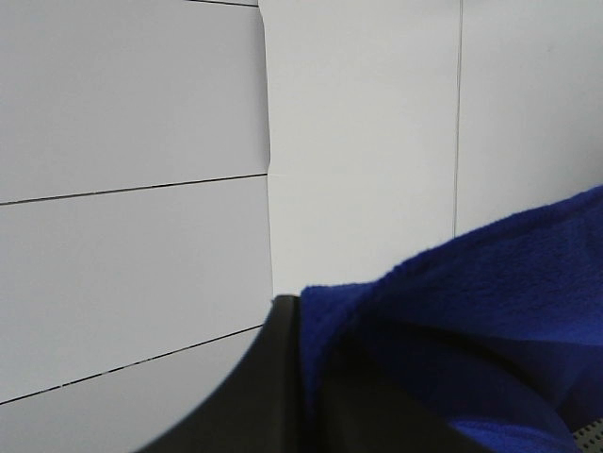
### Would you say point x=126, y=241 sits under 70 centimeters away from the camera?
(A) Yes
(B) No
B

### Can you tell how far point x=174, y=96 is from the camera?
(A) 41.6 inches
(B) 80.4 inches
A

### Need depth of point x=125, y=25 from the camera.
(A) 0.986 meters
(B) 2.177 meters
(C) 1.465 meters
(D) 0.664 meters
A

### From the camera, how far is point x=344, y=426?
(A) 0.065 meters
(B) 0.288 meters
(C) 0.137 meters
A

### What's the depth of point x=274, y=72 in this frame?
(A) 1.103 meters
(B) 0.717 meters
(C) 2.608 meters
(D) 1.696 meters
A

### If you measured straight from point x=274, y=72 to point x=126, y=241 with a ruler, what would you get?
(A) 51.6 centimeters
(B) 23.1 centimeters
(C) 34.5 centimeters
A

